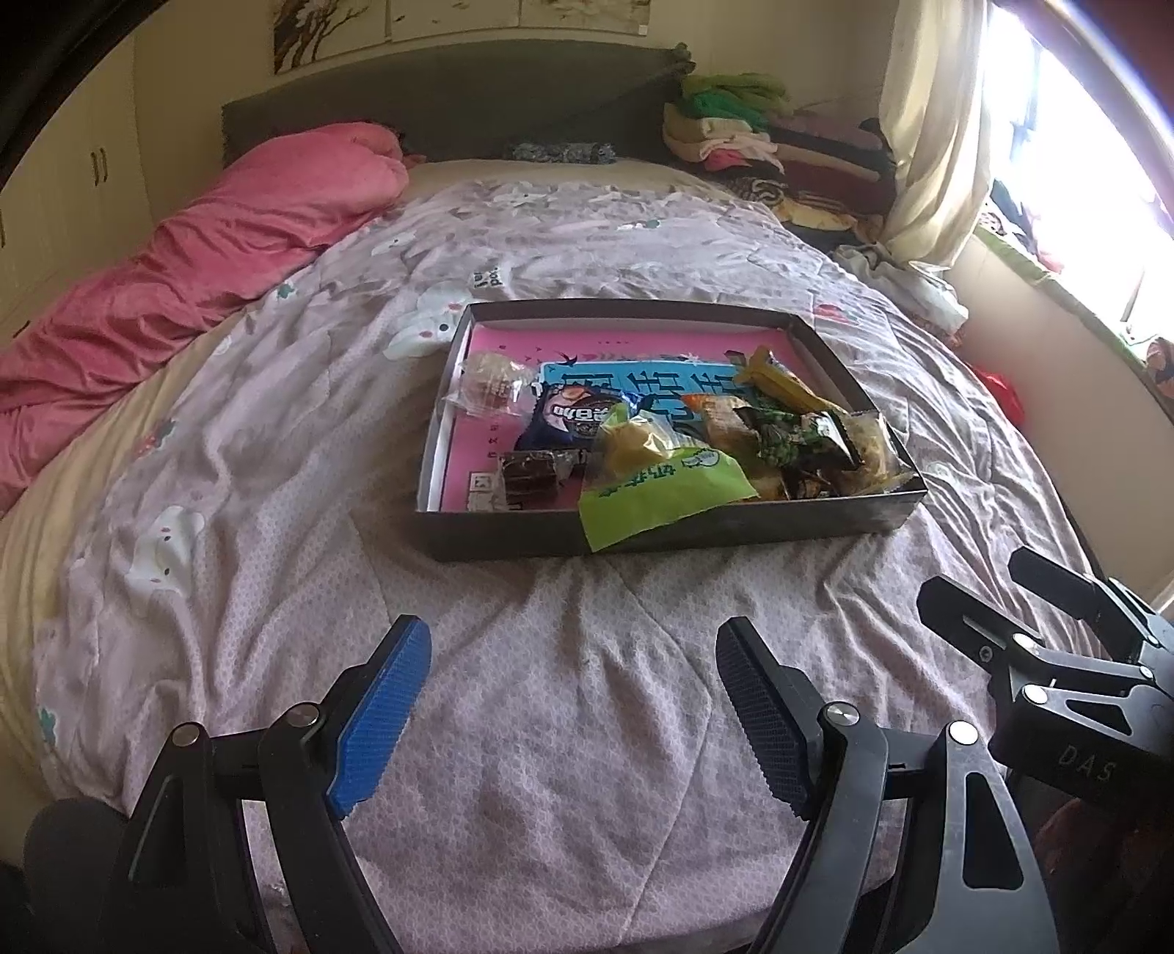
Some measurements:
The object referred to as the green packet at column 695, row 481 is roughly 7.7 cm long.
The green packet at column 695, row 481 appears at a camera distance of 19.3 cm.
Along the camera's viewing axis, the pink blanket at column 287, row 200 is 46.3 cm out.
